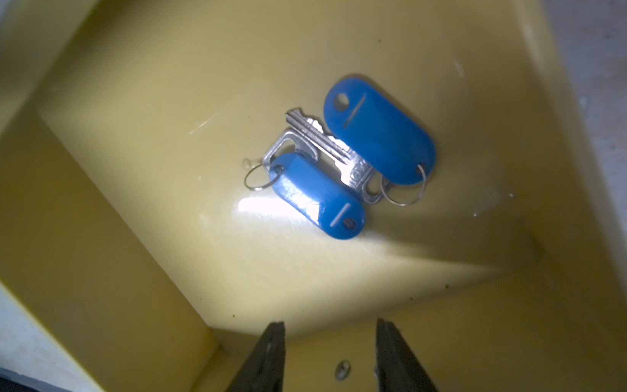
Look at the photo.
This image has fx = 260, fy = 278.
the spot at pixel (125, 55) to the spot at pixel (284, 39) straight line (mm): 76
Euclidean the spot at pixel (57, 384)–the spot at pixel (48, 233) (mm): 282
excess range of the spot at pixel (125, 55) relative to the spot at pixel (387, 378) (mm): 41
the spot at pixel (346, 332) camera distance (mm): 140
